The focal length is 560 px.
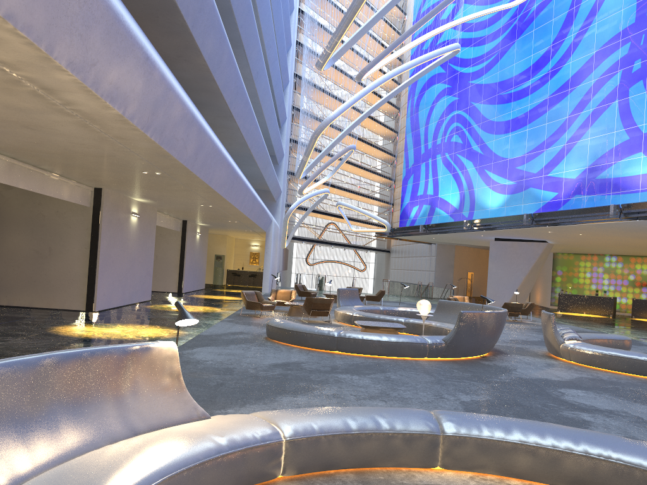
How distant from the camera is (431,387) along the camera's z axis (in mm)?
8180

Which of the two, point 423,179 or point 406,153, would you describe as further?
point 406,153

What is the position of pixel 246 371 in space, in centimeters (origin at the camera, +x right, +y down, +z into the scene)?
(-116, 166, 848)

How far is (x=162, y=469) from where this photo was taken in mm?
3338

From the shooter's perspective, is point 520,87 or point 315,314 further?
point 520,87

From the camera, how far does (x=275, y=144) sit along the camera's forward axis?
3331 cm

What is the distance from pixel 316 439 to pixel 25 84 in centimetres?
503

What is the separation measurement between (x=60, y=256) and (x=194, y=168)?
6.17 m

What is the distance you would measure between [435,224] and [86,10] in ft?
96.5

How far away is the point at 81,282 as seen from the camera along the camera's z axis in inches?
609

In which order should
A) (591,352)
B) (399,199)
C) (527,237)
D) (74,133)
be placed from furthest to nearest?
(399,199) → (527,237) → (591,352) → (74,133)

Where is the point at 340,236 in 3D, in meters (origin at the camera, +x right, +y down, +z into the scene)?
(1.54, -2.32, 51.58)

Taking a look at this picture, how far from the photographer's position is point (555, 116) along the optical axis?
26.6 m

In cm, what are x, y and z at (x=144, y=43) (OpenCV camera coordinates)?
(-223, -271, 698)

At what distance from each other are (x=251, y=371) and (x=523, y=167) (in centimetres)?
2395

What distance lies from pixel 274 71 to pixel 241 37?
11.5 m

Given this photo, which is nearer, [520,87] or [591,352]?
[591,352]

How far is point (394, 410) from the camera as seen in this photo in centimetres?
493

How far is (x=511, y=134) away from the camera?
2971 cm

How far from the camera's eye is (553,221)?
23993mm

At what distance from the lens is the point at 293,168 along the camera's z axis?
44.8 meters

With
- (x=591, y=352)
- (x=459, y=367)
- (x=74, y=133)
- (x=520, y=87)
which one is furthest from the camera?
(x=520, y=87)

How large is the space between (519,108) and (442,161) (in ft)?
25.1
